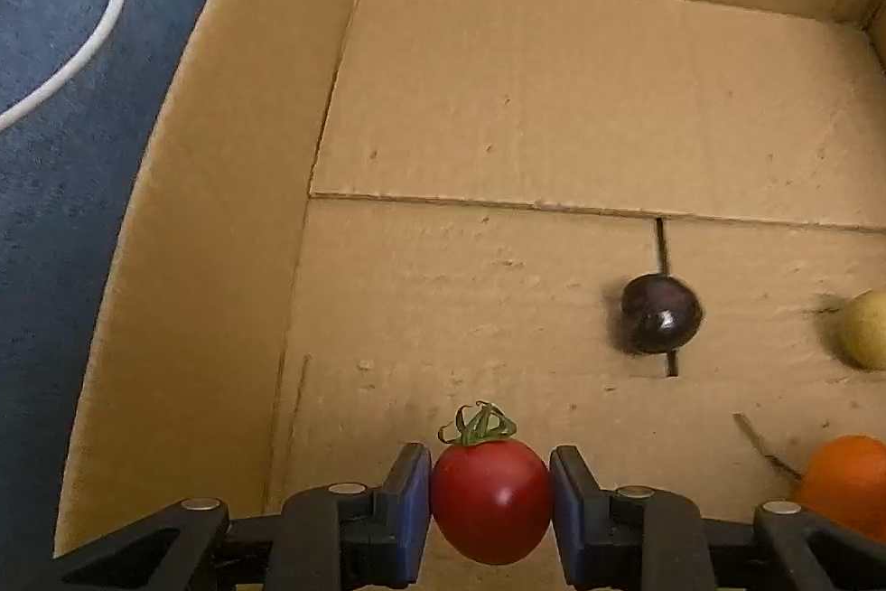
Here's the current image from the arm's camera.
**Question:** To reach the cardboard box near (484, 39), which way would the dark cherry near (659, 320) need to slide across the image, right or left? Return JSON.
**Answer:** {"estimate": "left"}

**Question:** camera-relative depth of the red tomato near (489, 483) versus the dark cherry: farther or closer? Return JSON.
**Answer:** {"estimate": "closer"}

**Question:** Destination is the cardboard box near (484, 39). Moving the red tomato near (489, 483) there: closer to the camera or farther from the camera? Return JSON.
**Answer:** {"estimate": "farther"}

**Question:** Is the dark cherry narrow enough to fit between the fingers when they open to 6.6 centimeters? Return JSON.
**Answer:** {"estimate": true}

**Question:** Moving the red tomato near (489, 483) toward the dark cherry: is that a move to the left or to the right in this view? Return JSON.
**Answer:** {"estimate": "right"}

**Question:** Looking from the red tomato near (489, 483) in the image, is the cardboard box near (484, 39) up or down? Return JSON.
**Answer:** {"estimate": "up"}

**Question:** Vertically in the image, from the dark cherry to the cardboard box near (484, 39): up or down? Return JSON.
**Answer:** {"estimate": "up"}

